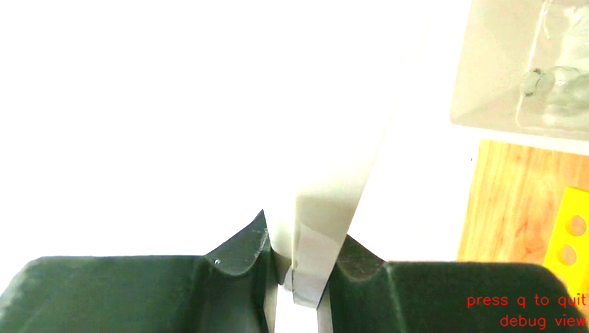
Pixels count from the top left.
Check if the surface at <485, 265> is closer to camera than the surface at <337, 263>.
Yep

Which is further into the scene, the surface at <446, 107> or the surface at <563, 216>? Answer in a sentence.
The surface at <446, 107> is farther.

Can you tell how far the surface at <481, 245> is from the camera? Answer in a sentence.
It's roughly 0.538 meters from the lens.

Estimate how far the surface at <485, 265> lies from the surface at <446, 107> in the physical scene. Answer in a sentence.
It's about 0.452 meters.

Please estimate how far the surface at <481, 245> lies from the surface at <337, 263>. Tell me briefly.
approx 0.572 meters

